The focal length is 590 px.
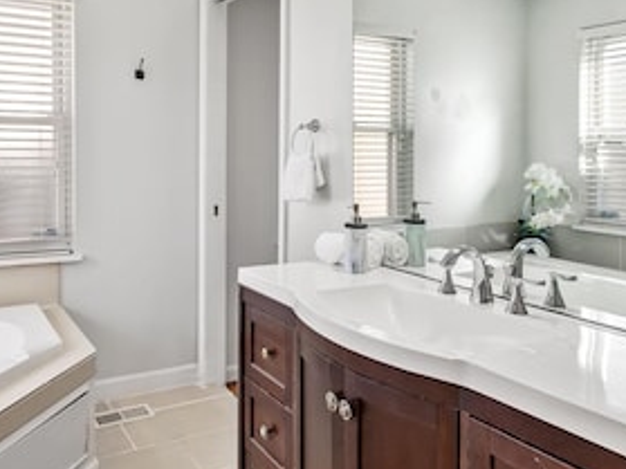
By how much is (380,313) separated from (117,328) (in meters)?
1.96

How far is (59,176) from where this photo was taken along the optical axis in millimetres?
2986

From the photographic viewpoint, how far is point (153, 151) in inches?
128

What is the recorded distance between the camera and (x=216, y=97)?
325cm

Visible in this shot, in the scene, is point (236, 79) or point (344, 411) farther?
point (236, 79)

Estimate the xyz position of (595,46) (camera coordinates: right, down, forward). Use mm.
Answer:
(679, -468, 1470)

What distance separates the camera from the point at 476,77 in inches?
68.0

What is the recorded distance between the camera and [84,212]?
306 cm

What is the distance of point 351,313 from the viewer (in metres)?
1.72

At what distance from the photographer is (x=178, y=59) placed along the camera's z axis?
127 inches

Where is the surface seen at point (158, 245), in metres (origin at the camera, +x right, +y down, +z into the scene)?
(-0.90, 0.05, 3.33)

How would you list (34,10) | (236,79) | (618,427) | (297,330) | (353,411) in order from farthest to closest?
(236,79) → (34,10) → (297,330) → (353,411) → (618,427)

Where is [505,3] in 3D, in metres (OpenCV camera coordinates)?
(0.53, -0.65, 1.63)

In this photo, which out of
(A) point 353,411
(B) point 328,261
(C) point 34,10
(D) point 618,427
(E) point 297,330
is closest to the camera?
(D) point 618,427

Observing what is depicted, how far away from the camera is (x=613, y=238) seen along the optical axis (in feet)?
4.90

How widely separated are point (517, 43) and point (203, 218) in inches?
85.5

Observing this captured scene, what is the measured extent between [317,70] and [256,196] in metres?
1.44

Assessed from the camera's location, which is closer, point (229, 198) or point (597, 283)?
point (597, 283)

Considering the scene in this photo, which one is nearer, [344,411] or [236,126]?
[344,411]

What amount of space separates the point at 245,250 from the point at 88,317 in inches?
39.6

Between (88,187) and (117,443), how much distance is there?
1267 millimetres

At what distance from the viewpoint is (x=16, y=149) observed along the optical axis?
2841mm

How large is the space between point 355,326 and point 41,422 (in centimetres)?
139
